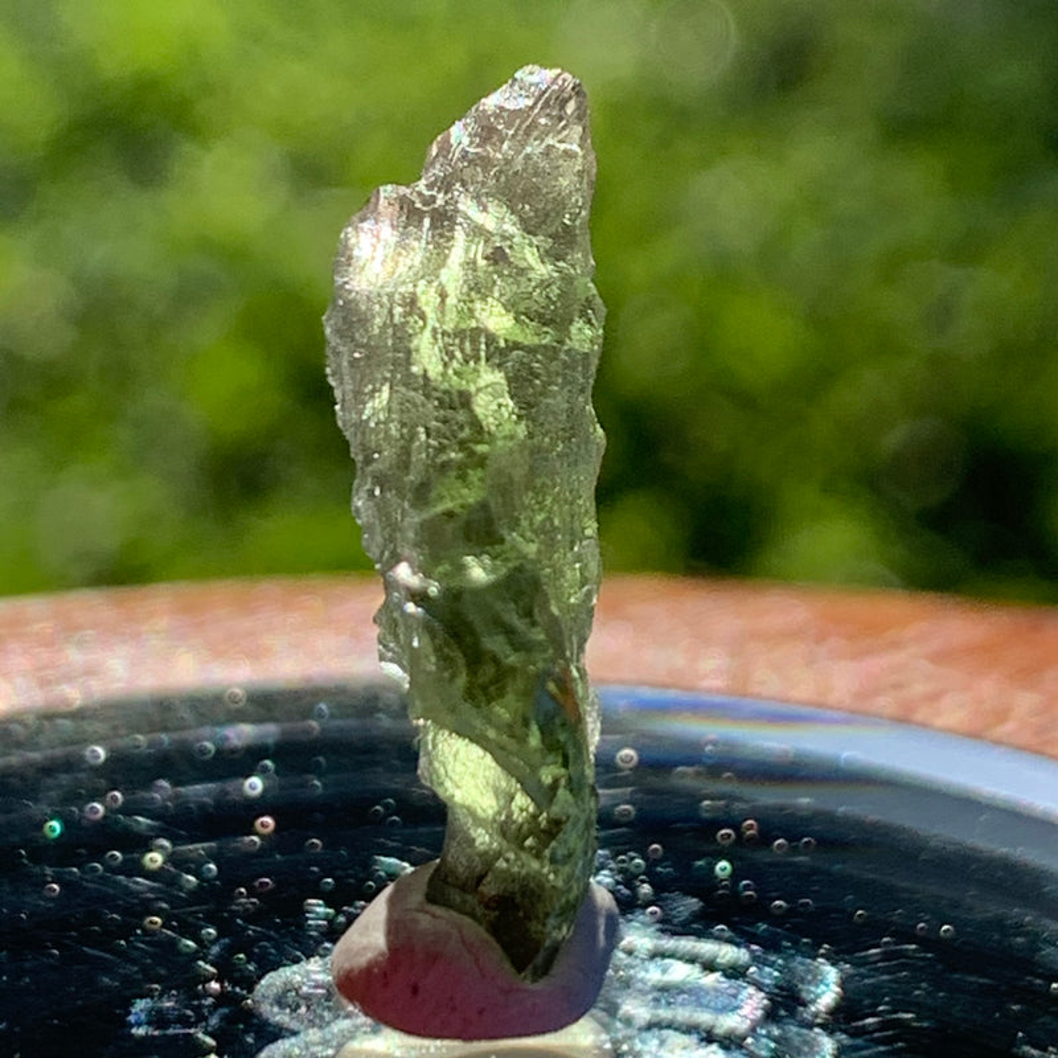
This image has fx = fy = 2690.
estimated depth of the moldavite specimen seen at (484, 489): 7 centimetres.
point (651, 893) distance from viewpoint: 9 centimetres.
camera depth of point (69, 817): 10 centimetres.
